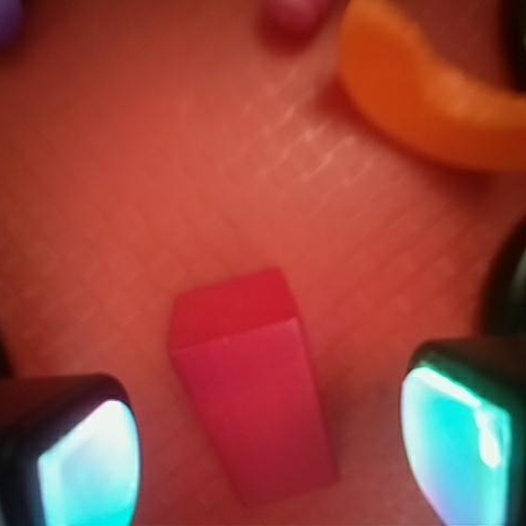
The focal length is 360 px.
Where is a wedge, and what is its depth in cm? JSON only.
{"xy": [252, 385], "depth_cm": 8.1}
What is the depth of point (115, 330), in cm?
9.7
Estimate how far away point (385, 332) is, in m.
0.102
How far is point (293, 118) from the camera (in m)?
0.100
